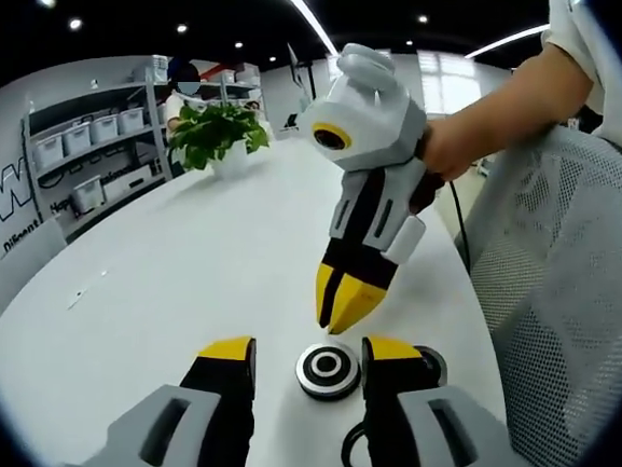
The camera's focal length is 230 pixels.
**What's the depth to the metal wheel located at 329,371? A rough figure will do.**
13 centimeters

**Say whether pixel 369,79 sits closer to the lens than pixel 232,230 does. Answer yes or no.**
Yes

**In the actual world, pixel 240,137 is how far from the metal wheel located at 329,371? A rough figure will do.**
78 centimeters

**Would you say pixel 272,400 is behind pixel 253,179, depth-wise, from the camera's view? Answer yes or no.**
No

**Given 60 centimeters, is pixel 240,137 nearer the camera than that? Answer yes or no.**
No

**Please determine how far apart pixel 483,206 and pixel 243,347 are. A rough figure will do.**
29 centimeters

**Please report the distance between the lens and pixel 483,206. A rough figure will do.**
22 centimeters

**Does pixel 243,347 fall at a range of less than 4 centimeters from the camera? Answer yes or no.**
No

